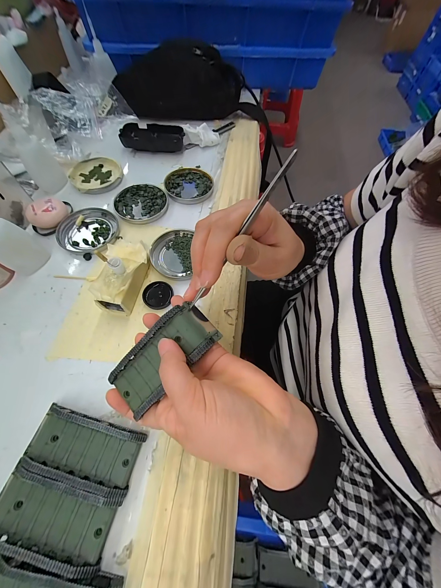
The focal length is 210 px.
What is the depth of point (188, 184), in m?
0.343
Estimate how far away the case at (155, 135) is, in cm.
39.0
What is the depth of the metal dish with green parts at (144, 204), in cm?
32.4
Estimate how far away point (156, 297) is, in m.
0.254
